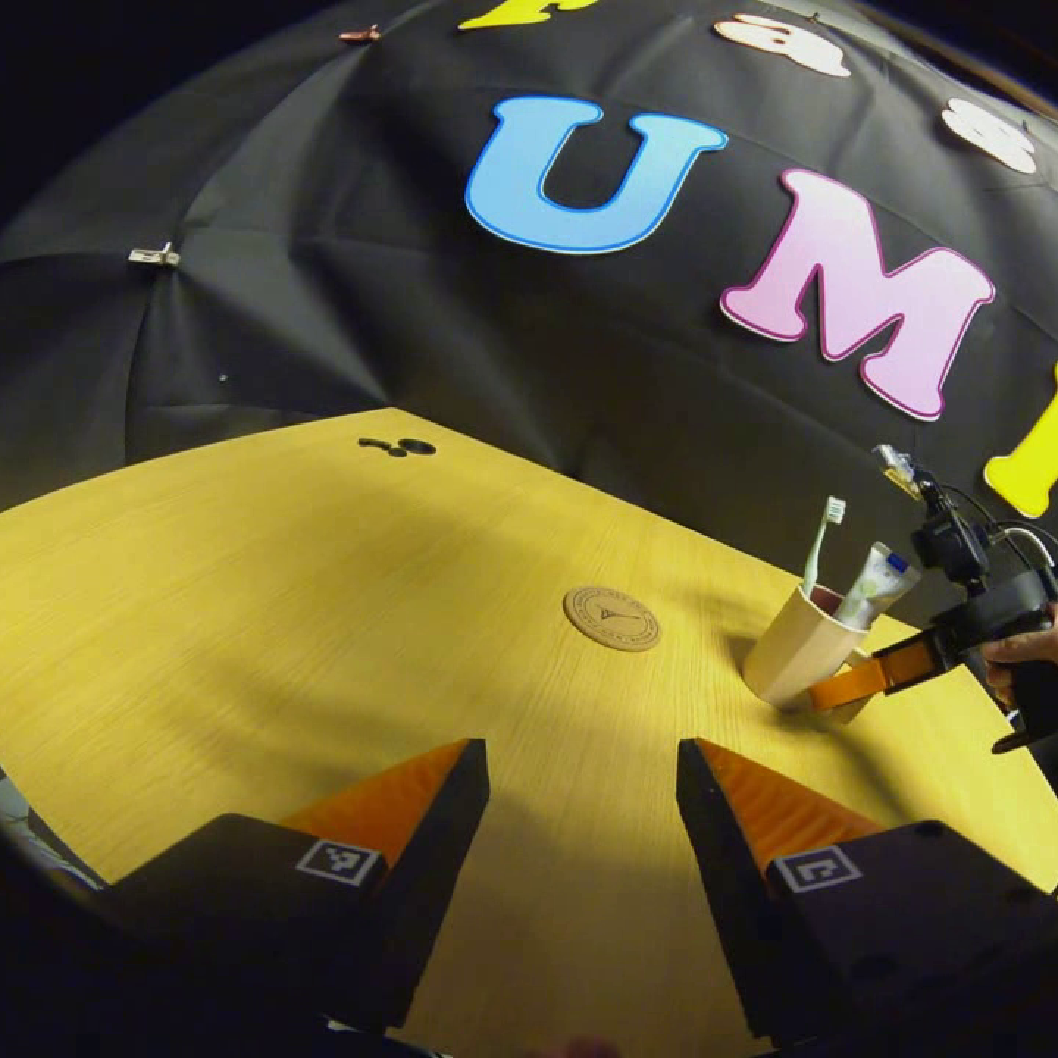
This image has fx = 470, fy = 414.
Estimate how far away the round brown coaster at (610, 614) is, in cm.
41.5
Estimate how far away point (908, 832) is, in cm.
6.8
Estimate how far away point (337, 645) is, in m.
0.247
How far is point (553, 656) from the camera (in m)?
0.324
